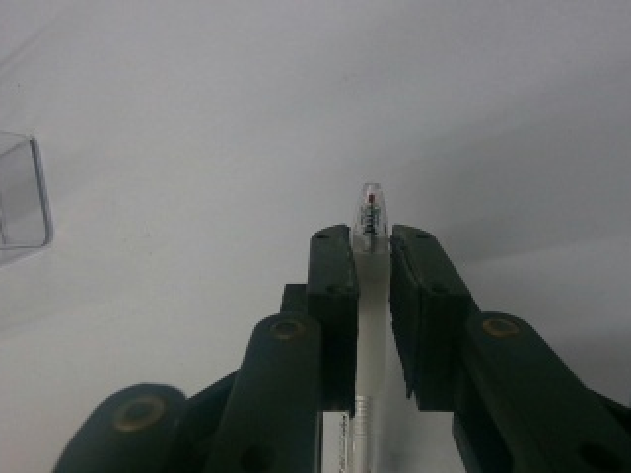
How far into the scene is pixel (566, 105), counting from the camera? 11.1 cm
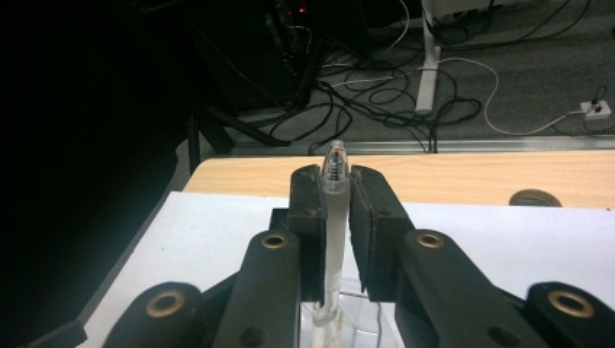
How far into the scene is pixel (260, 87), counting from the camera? 156.8 cm
